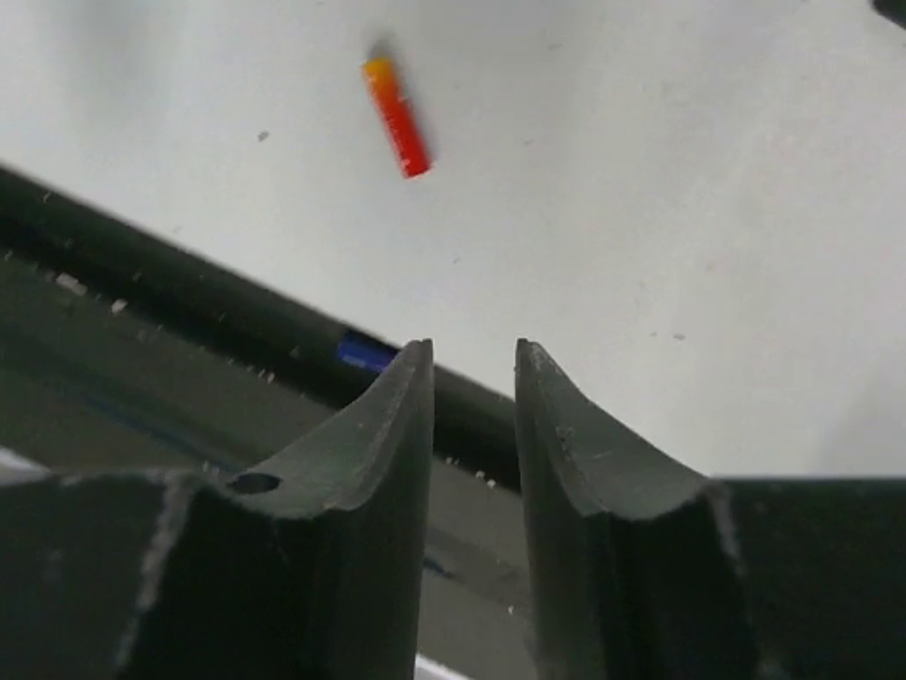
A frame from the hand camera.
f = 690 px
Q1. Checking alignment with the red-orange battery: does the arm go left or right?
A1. From the hand's current position, the red-orange battery is to the left.

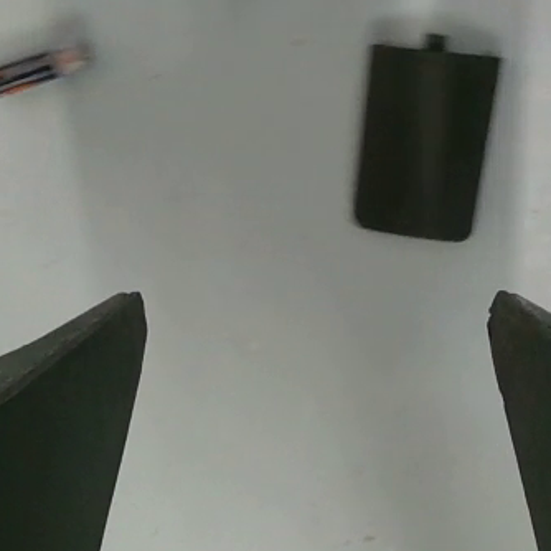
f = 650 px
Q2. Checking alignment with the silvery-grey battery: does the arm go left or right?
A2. From the hand's current position, the silvery-grey battery is to the left.

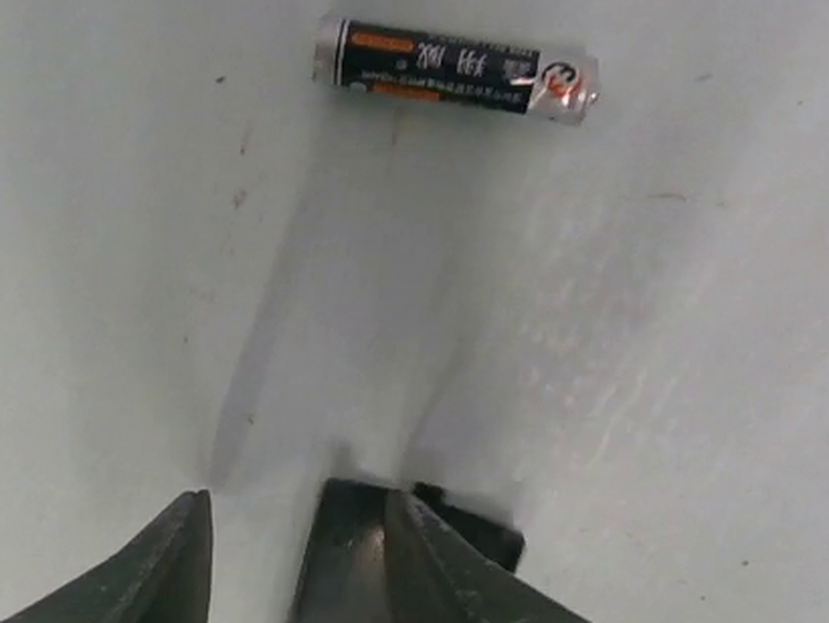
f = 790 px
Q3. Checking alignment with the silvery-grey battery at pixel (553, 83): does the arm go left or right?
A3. From the hand's current position, the silvery-grey battery is to the right.

